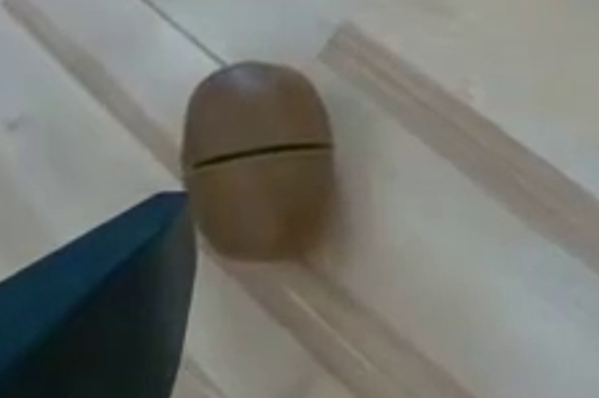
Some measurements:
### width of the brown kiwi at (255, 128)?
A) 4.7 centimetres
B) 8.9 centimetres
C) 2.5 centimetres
A) 4.7 centimetres

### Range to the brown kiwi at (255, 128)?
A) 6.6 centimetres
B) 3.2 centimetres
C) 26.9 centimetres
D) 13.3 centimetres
C) 26.9 centimetres

